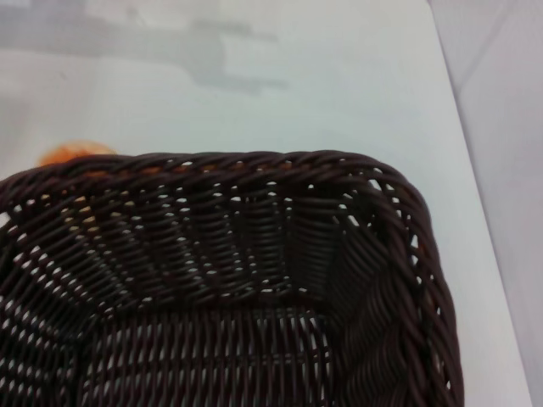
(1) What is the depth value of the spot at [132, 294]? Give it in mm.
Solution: The depth is 363 mm.
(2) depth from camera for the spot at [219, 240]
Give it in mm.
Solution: 324 mm or so.
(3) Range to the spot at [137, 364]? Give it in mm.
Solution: Its depth is about 349 mm.
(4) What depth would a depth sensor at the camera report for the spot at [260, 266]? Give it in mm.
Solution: Roughly 355 mm.
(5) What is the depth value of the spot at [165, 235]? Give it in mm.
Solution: Looks like 316 mm.
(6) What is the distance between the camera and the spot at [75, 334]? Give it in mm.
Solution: That's 353 mm.
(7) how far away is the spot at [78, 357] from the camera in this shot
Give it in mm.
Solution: It's roughly 352 mm from the lens.
